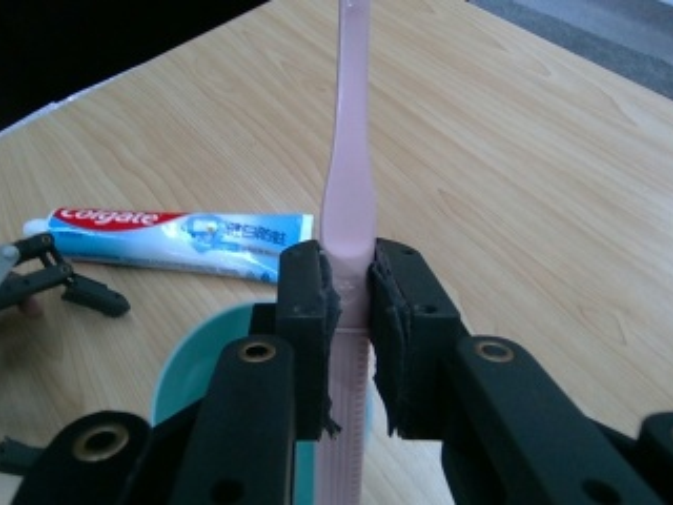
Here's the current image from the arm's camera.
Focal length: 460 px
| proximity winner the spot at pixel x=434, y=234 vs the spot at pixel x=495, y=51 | The spot at pixel x=434, y=234 |
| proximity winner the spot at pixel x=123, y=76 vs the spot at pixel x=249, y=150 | The spot at pixel x=249, y=150 |
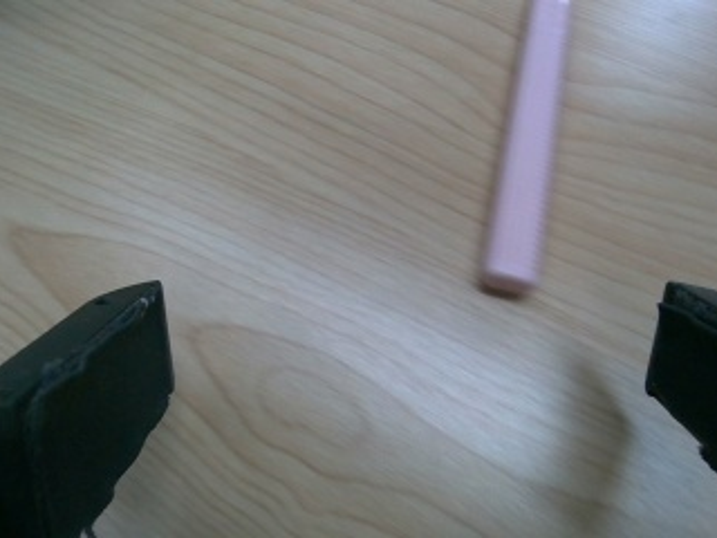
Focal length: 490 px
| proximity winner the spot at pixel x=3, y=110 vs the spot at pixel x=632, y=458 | The spot at pixel x=632, y=458 |
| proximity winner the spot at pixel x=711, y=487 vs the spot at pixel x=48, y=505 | The spot at pixel x=48, y=505 |
